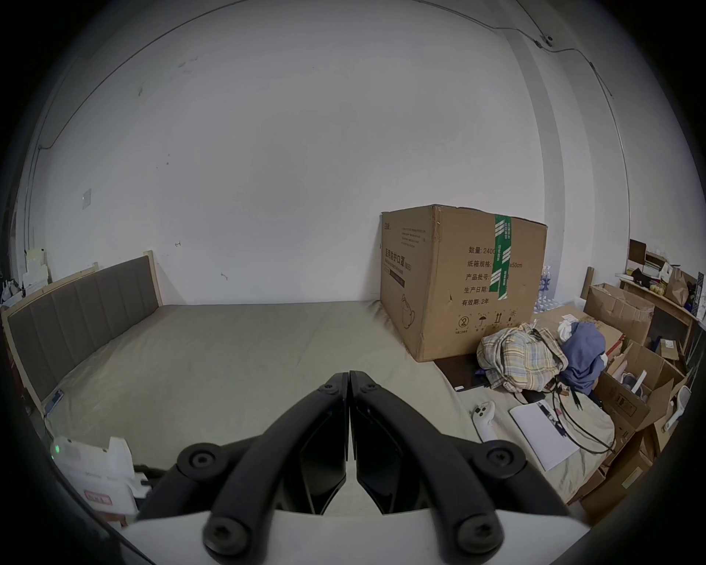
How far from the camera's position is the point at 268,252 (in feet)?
3.576

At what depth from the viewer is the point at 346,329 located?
87.0 cm

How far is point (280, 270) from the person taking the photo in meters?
1.126

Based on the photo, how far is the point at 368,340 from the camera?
2.580ft

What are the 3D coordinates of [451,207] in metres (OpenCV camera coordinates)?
(0.272, -0.209, 0.514)

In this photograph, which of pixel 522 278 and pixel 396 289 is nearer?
pixel 522 278

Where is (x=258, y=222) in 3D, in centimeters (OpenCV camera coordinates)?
(-51.7, -33.2, 103.7)

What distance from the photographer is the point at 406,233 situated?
2.433 feet

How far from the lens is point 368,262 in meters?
1.169

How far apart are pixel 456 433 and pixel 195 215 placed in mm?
1515

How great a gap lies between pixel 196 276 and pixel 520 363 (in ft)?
5.263

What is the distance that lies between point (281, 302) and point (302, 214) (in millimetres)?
525

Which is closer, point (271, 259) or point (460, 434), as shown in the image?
point (460, 434)

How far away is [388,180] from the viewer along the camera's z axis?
1047 mm

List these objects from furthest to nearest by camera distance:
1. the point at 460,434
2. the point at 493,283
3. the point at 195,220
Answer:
1. the point at 195,220
2. the point at 493,283
3. the point at 460,434

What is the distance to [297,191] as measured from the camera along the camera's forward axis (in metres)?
1.016

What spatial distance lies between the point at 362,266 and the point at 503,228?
76.6cm

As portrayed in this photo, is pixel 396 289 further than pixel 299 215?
No

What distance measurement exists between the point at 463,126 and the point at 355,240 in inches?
40.97

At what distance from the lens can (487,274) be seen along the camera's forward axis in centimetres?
57.6

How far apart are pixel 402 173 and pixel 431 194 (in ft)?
0.686

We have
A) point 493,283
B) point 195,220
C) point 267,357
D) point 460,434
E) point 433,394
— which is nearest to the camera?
point 460,434

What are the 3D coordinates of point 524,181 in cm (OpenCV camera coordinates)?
(128.1, -76.1, 109.5)
